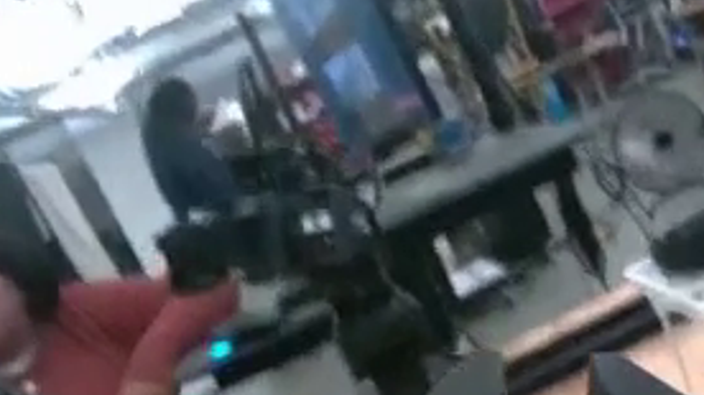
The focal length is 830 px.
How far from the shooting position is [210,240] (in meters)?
0.622

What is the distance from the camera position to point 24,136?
153.40 inches

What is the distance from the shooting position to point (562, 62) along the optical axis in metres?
4.114

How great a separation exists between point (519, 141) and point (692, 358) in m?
0.779

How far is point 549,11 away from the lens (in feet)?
13.408

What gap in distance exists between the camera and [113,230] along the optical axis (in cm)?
383.2

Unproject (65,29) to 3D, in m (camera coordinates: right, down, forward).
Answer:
(-1.238, -0.732, 3.883)

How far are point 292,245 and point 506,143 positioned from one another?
0.909 metres

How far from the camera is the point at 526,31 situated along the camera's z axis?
4101 millimetres

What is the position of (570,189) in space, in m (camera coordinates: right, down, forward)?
(0.407, -0.014, 1.510)

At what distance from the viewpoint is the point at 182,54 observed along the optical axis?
395.2 cm

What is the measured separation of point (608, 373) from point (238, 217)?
1.878 feet

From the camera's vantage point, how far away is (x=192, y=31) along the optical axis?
3937 millimetres

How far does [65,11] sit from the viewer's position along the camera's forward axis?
3.874 m

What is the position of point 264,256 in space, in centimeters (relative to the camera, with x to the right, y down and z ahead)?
(-6.3, 4.5, 63.6)

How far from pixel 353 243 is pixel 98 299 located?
0.701 m
